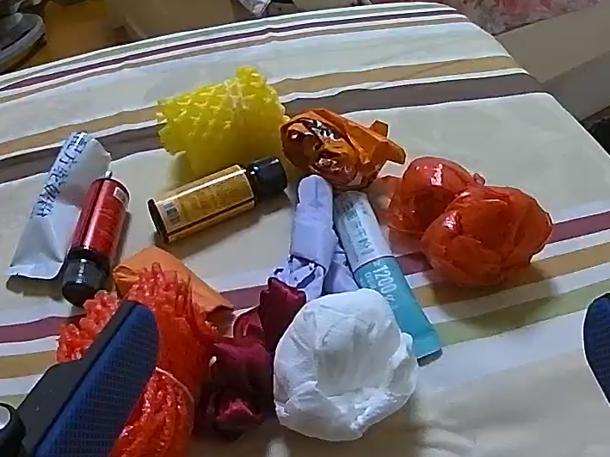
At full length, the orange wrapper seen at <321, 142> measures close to 2.1 inches.
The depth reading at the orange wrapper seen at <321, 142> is 10.0 inches.
